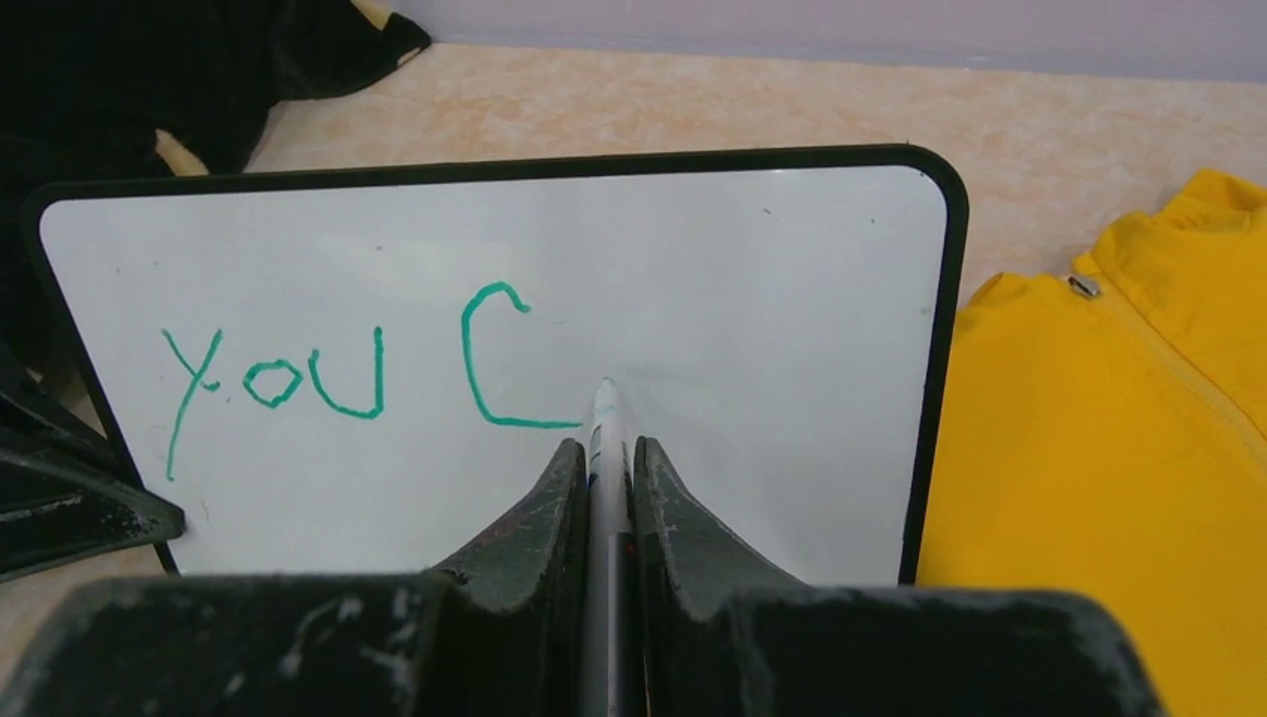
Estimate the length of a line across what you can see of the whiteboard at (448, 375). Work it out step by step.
Actual size ~ 30.1 cm
Opposite edges: (90, 383), (945, 364)
Size in pixels = sqrt((945 - 90)**2 + (383 - 364)**2) = 855 px
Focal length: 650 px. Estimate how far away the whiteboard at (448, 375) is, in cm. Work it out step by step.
Depth = focal length * actual size / size in pixels = 650 * 30.1 / 855 = 22.9 cm
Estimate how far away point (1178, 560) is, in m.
0.258
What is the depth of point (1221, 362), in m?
0.293
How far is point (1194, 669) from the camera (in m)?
0.239
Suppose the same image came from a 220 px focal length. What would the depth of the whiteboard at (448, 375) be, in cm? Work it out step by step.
Depth = focal length * actual size / size in pixels = 220 * 30.1 / 855 = 7.7 cm
